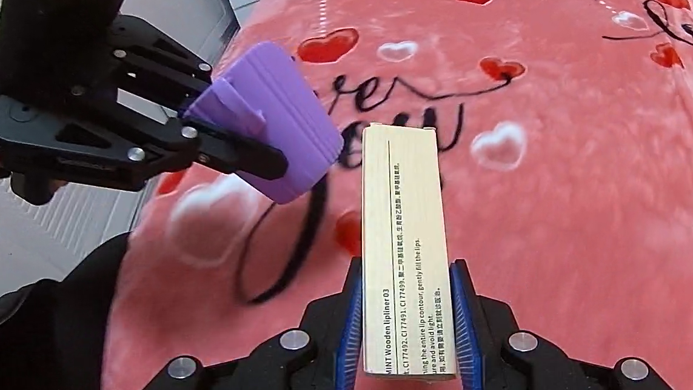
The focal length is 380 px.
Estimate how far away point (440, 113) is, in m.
0.33
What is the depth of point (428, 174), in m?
0.13
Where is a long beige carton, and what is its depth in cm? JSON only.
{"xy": [404, 244], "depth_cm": 11.5}
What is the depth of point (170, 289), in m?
0.25
